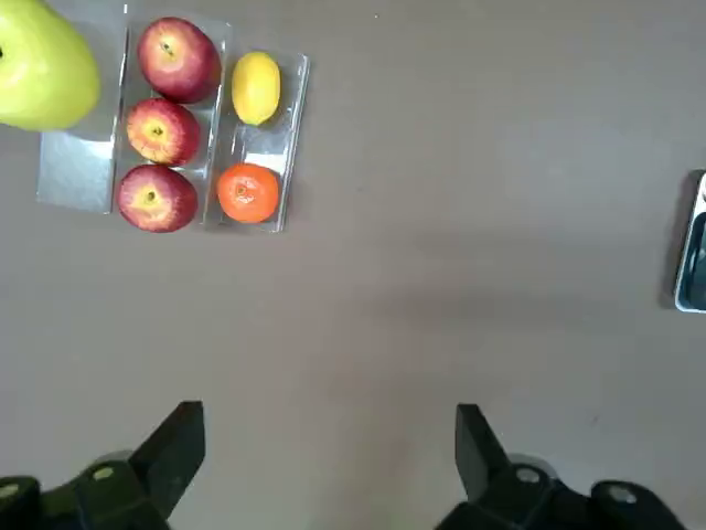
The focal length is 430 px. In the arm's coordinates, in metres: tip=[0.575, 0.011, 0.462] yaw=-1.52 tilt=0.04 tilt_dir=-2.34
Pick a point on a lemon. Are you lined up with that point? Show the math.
Lemon: at (256, 74)
Spot straight below the gripper: (344, 255)
Gap right in the picture ≈ -0.100 m
Gap up in the picture ≈ 0.221 m
Picture right, in the arm's axes = (cos(yaw), sin(yaw)) = (cos(-1.52), sin(-1.52)) = (0.051, -0.999)
Picture up, in the arm's axes = (-sin(yaw), cos(yaw)) = (0.999, 0.051)
Move = gap right * picture right + gap up * picture up = -0.100 * (0.051, -0.999) + 0.221 * (0.999, 0.051) = (0.216, 0.111) m
New position = tip + move = (0.575, 0.011) + (0.216, 0.111) = (0.791, 0.122) m
Distance to move = sqrt(0.216^2 + 0.111^2) = 0.243 m
Lined up (within 0.02 m)? 0.243 >= 0.02, so no
